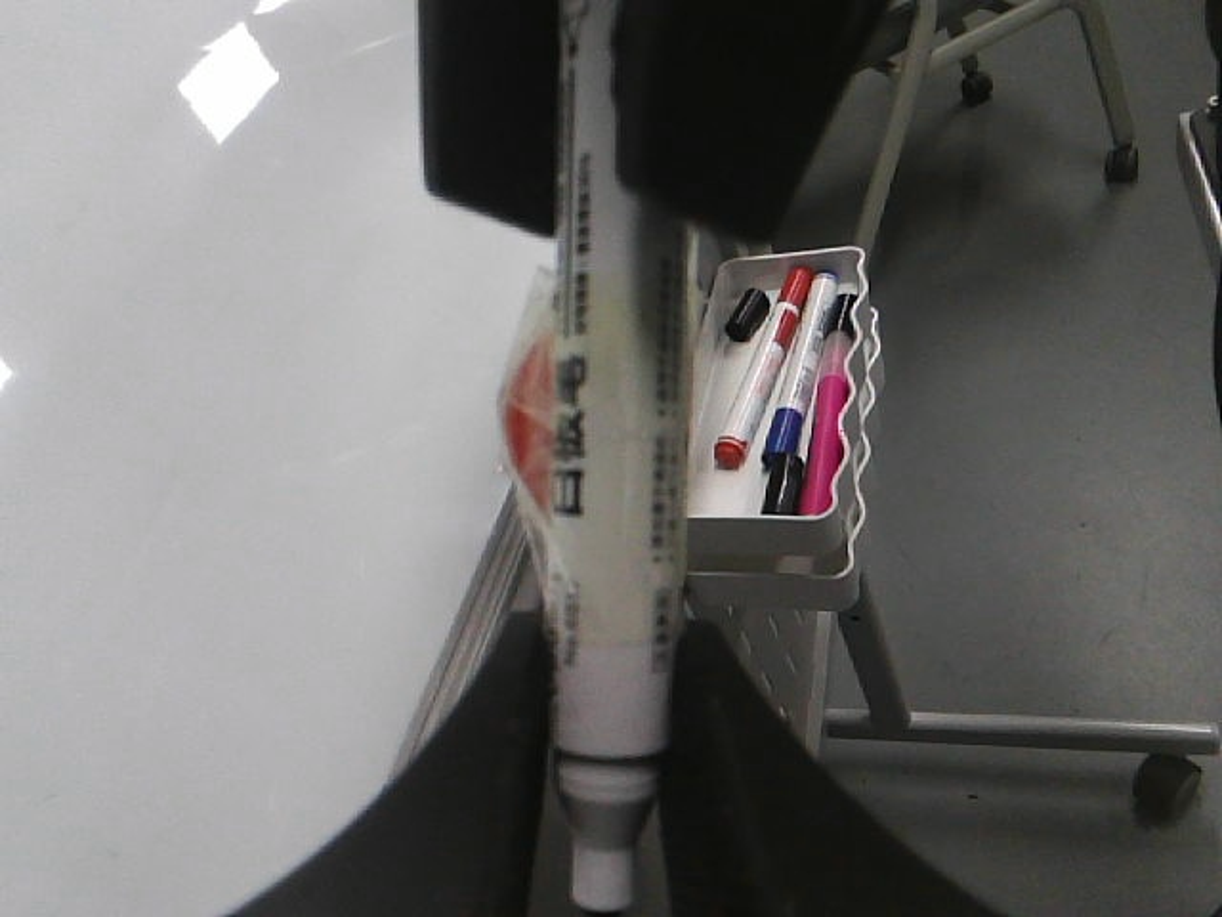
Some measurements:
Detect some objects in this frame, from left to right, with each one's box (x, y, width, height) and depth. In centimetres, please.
white plastic tray: [687, 248, 195, 361], 44.8 cm
metal rolling stand: [689, 248, 533, 572], 46.2 cm
red marker: [714, 267, 99, 203], 49.3 cm
black marker cap: [726, 288, 45, 54], 54.9 cm
blue marker: [762, 271, 76, 197], 48.5 cm
black marker cap: [762, 453, 42, 63], 44.5 cm
pink marker: [798, 294, 57, 222], 44.7 cm
black marker cap: [825, 294, 32, 44], 52.6 cm

